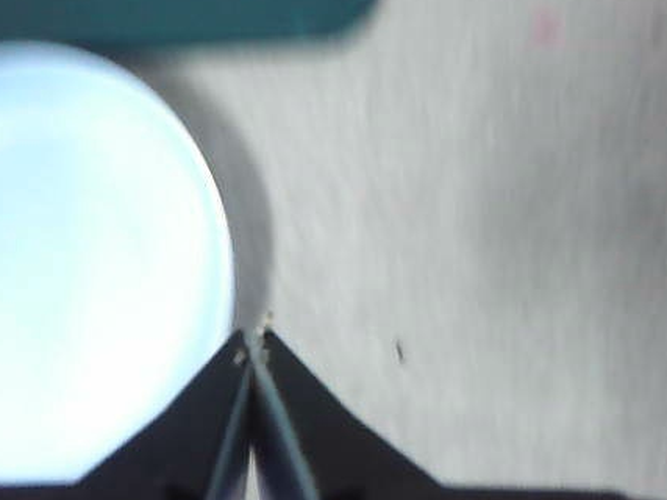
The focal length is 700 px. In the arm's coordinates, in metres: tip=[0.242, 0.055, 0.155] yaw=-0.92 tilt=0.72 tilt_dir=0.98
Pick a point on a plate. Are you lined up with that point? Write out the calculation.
Plate: pixel (8, 263)
Spot straight below the gripper: (361, 408)
Error right in the picture ≈ -0.151 m
Error up in the picture ≈ 0.061 m
Picture right, in the arm's axes = (cos(yaw), sin(yaw)) = (cos(-0.92), sin(-0.92)) = (0.606, -0.796)
Picture up, in the arm's axes = (-sin(yaw), cos(yaw)) = (0.796, 0.606)
Move = error right · picture right + error up · picture up = -0.151 · (0.606, -0.796) + 0.061 · (0.796, 0.606) = (-0.043, 0.157) m
Goal = tip + move = (0.242, 0.055) + (-0.043, 0.157) = (0.199, 0.212) m
Length of the move = √((-0.043)² + 0.157²) = 0.163 m
Lined up (within 0.02 m)? 0.163 ≥ 0.02, so no
